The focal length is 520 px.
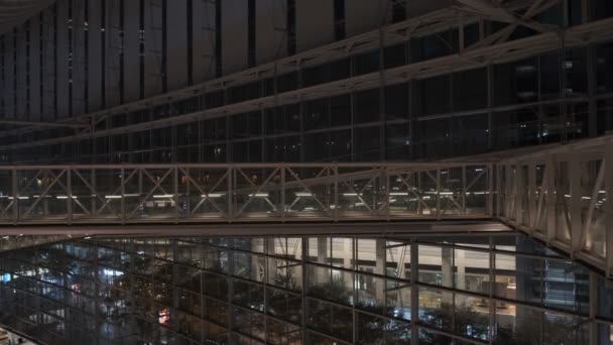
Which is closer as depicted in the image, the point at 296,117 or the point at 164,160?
the point at 296,117

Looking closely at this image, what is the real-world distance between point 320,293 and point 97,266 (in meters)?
16.5

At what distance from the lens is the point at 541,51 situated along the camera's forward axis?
49.6 feet

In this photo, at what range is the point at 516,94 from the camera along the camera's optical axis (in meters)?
15.6

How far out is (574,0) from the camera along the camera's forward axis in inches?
563

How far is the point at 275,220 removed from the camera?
12680mm

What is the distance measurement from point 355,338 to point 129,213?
8.85 m

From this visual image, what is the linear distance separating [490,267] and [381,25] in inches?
351

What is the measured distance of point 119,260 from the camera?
28.4 m

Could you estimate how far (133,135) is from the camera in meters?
31.9

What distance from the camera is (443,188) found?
47.2ft

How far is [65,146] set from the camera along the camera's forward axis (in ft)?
129

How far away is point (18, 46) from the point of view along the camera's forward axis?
44969mm

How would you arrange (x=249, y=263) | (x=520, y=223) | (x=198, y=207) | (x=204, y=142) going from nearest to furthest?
(x=520, y=223) < (x=198, y=207) < (x=249, y=263) < (x=204, y=142)

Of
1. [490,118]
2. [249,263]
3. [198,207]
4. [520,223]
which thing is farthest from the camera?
[249,263]

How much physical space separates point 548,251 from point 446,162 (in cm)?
382

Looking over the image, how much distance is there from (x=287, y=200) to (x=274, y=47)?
11.3m

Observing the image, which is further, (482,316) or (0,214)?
(482,316)

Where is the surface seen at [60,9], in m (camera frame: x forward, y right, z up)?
(38.47, -18.30, 12.14)

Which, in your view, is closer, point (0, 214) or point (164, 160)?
point (0, 214)

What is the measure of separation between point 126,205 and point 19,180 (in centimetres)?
266

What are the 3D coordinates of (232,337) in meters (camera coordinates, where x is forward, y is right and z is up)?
(20.92, -3.00, -6.68)

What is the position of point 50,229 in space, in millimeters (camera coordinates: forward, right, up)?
(12109, -5996, -1336)
